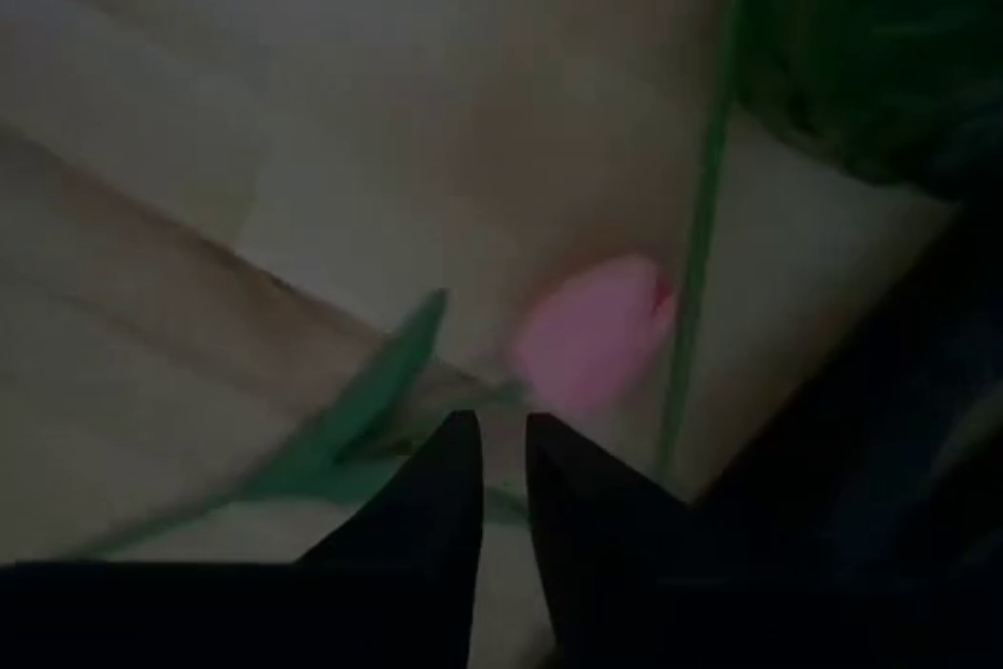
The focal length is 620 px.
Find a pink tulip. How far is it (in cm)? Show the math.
Position in the image: (597, 340)
Endpoints: (529, 390), (666, 280)
Apparent size = √((666 - 529)² + (390 - 280)²) = 176 px
Physical size ≈ 5.0 cm
Depth = focal length · physical size / apparent size = 620 · 5.0 / 176 = 17.6 cm
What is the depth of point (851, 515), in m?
0.16
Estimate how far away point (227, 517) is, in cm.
23.2
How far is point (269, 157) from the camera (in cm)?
17.0
